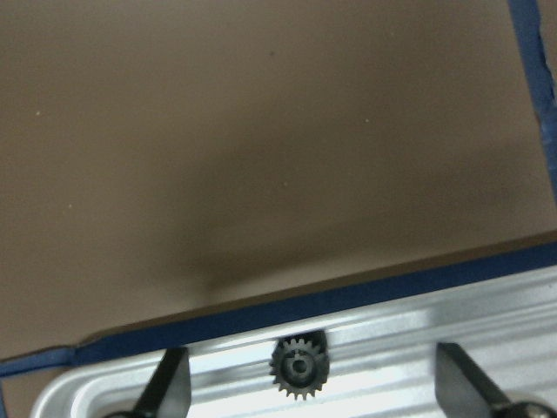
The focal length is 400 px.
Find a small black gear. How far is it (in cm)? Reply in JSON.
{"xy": [300, 361], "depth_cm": 14.8}
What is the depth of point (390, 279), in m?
0.154
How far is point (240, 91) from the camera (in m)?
0.160
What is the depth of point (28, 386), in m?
0.171
